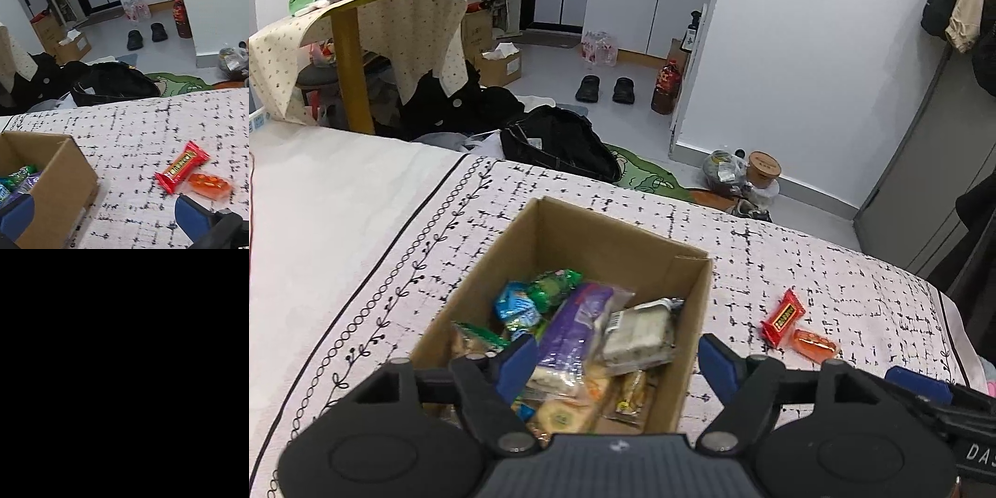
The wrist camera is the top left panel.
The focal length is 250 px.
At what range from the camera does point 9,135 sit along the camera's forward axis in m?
0.36

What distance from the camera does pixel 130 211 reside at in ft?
0.98

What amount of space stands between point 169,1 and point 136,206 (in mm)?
2428

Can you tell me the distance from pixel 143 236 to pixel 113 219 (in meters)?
0.05

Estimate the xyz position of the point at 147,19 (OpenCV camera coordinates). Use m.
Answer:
(0.231, -0.998, 2.231)

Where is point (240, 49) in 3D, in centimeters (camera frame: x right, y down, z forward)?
(57.6, -37.1, 110.7)

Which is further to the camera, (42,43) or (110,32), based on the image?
(110,32)

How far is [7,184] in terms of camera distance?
13.58 inches

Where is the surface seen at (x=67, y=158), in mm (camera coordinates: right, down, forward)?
(-66, 39, 284)

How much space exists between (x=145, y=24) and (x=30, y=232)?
2.20 m

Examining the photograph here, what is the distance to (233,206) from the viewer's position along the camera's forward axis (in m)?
0.25

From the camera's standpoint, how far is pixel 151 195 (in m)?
0.30

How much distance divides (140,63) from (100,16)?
1.63 meters

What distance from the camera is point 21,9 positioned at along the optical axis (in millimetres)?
1631

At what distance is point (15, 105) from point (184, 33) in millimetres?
1243

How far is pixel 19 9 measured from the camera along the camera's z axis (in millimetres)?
1616

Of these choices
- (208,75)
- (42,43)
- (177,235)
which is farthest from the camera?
(42,43)

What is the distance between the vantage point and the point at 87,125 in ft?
1.51

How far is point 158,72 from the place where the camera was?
4.751 ft

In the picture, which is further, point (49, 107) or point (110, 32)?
point (110, 32)

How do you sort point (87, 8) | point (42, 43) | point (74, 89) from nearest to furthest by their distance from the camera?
1. point (74, 89)
2. point (42, 43)
3. point (87, 8)

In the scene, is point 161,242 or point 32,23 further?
point 32,23

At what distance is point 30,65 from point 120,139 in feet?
2.92
